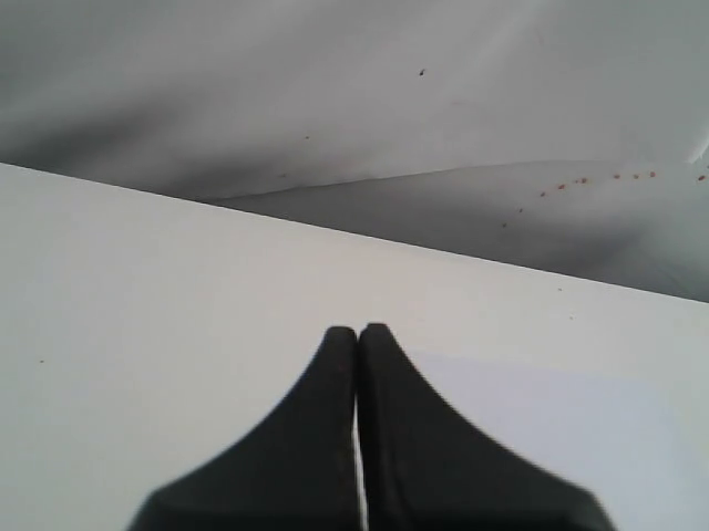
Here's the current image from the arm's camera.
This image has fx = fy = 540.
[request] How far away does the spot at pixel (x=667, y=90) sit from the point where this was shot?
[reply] 72cm.
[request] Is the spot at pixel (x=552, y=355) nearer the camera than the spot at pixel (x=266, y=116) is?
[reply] Yes.
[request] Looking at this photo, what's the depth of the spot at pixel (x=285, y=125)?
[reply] 75cm.
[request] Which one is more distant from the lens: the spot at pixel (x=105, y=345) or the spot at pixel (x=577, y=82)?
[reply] The spot at pixel (x=577, y=82).
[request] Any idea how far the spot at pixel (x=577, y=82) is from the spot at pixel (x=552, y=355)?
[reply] 36cm.
